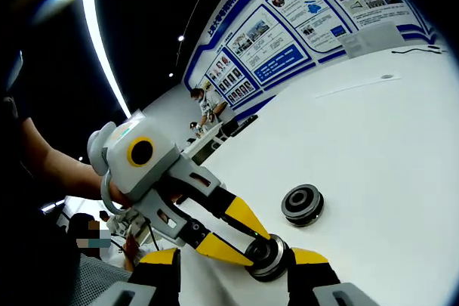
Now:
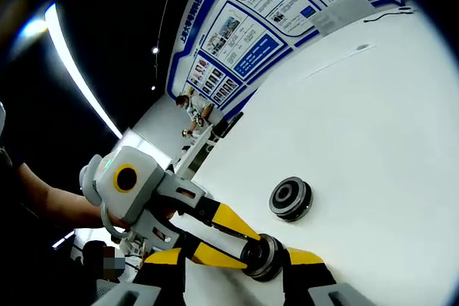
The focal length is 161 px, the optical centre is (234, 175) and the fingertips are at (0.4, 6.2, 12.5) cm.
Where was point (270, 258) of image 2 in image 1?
[278, 259]
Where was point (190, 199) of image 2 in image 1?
[204, 186]
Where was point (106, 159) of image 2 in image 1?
[122, 127]
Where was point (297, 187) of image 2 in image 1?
[311, 195]
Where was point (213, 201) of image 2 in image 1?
[228, 193]
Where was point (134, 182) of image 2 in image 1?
[149, 157]
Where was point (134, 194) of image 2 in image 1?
[146, 170]
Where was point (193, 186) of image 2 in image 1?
[209, 174]
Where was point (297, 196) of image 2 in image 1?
[310, 203]
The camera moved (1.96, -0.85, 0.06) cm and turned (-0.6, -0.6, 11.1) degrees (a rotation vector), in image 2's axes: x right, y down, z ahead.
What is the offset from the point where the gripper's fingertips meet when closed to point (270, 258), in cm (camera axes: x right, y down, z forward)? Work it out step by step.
Same point in image 1: (278, 259)
Lens distortion: too large to triangulate
Estimated depth ~ 11.1 cm
Right of the camera ~ 2.8 cm
Down from the camera ~ 6.4 cm
From the fingertips = (right, down, depth) - fingertips = (2.8, 6.4, 11.1) - (0.4, 6.2, 12.5) = (2.4, 0.2, -1.4) cm
Is that point where the fingertips would close? maybe
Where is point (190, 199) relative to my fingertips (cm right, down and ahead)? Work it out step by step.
Same point in image 1: (204, 186)
Lens distortion: too large to triangulate
Estimated depth ~ 15.4 cm
Right of the camera = (x - centre x) * depth / focal length = (190 - 234) * 15.4 / 161 = -4.2 cm
Down from the camera = (y - centre y) * depth / focal length = (199 - 175) * 15.4 / 161 = 2.3 cm
From the fingertips = (right, down, depth) - fingertips = (-4.2, 2.3, 15.4) - (0.4, 6.2, 12.5) = (-4.6, -3.9, 2.9) cm
Is that point where the fingertips would close? no
